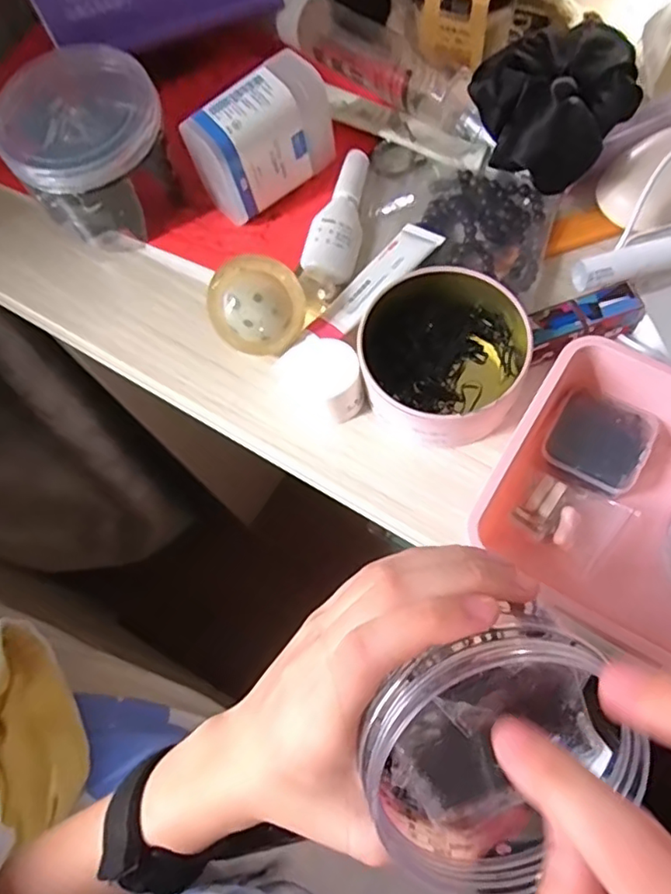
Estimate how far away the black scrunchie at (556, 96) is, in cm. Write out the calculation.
Opposite edges: (553, 28), (553, 195)
Actual span ~ 10.3 cm
Span in the image = 195 - 28 = 167 px
Focal length ~ 580 px
Depth = focal length * actual span / span in the image = 580 * 10.3 / 167 = 35.8 cm
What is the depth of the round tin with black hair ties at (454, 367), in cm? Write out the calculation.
Opposite edges: (443, 267), (443, 448)
Actual span ~ 10.8 cm
Span in the image = 448 - 267 = 181 px
Depth = focal length * actual span / span in the image = 580 * 10.8 / 181 = 34.6 cm
